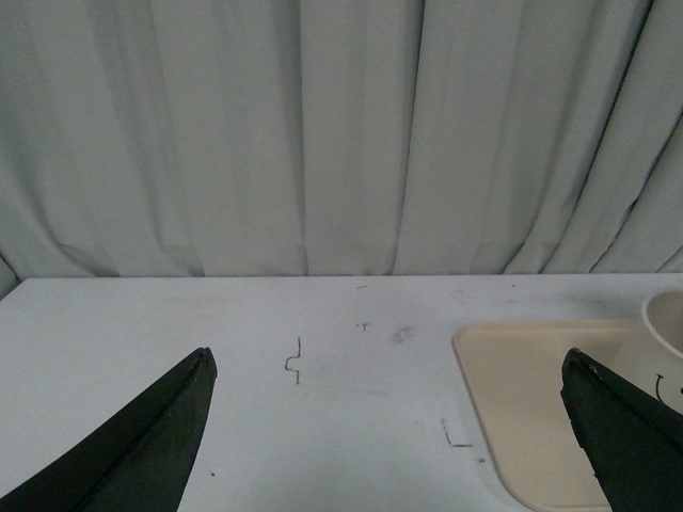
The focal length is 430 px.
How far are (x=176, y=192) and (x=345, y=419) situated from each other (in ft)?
1.073

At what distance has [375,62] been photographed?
16.53 inches

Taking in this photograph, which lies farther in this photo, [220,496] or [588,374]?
[220,496]

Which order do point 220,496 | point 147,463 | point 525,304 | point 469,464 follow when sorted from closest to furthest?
point 147,463 < point 220,496 < point 469,464 < point 525,304

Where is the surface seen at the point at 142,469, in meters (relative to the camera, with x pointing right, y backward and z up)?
(-0.033, -0.071, -0.035)

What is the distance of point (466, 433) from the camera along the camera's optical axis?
37.9 centimetres

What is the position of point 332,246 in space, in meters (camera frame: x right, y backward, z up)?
(-0.011, -0.561, 0.020)

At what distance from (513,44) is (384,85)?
13.2 cm

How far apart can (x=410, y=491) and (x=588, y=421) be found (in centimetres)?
28.2

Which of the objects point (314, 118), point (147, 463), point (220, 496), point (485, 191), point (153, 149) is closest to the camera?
point (147, 463)

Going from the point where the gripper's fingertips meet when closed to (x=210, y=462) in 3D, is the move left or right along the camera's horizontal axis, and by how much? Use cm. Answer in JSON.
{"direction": "left", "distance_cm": 11.7}

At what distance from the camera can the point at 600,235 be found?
0.561 meters

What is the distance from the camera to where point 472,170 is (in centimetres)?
49.3

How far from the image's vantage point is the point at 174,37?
1.312ft

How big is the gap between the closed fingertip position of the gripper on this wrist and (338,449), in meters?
0.298

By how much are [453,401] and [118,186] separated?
17.15 inches

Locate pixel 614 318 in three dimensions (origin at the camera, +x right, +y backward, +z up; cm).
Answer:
(34.0, -52.6, -7.0)

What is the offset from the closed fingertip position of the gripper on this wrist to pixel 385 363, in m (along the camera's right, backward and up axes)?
(0.039, -0.356, -0.087)

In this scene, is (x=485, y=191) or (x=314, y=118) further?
(x=485, y=191)

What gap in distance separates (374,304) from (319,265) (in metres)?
0.095

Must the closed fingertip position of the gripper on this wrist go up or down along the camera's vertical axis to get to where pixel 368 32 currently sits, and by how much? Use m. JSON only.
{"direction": "up", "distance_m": 0.241}

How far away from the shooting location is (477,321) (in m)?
0.519

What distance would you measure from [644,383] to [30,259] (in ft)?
2.382

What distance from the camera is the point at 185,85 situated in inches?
16.73

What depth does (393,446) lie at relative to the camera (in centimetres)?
36.7

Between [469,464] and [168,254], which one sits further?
[168,254]

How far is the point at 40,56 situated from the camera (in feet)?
1.334
